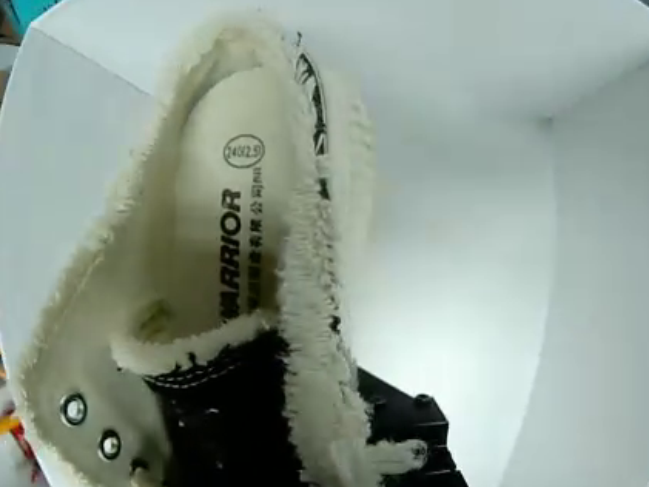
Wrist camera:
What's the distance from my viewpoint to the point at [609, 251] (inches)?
~5.4 in
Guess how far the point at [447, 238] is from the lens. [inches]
~7.6 in
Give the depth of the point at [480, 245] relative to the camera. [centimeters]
~19.2 cm
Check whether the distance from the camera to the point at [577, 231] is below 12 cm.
nope
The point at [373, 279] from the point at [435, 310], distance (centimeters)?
~4.5 cm
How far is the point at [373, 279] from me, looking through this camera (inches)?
~7.9 in
